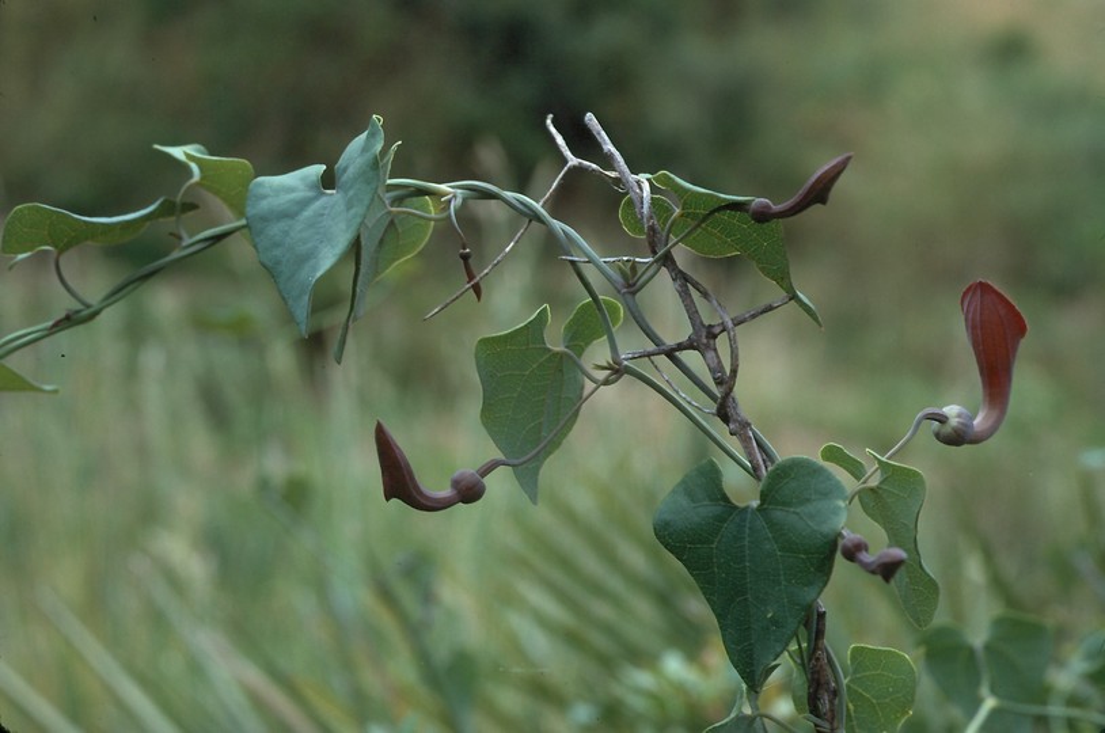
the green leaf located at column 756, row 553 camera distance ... 32.6 centimetres
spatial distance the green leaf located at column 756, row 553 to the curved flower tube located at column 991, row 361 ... 6.1 centimetres
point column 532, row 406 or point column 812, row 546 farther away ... point column 532, row 406
